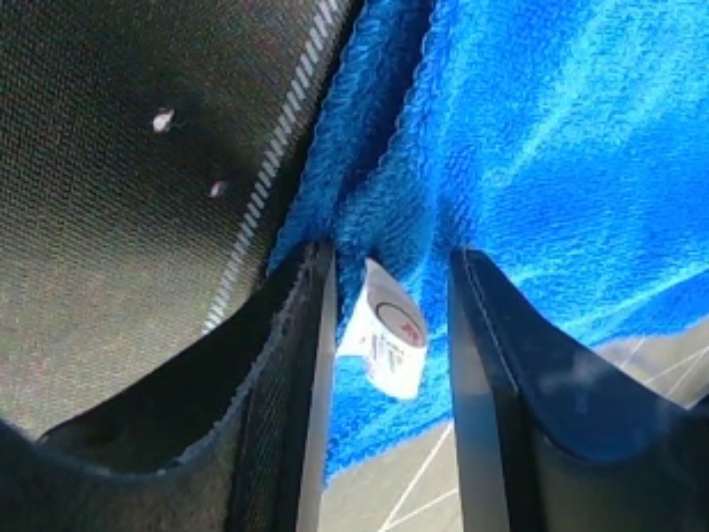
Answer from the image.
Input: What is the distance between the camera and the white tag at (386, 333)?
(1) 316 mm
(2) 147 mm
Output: (2) 147 mm
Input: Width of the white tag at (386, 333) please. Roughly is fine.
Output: 13 mm
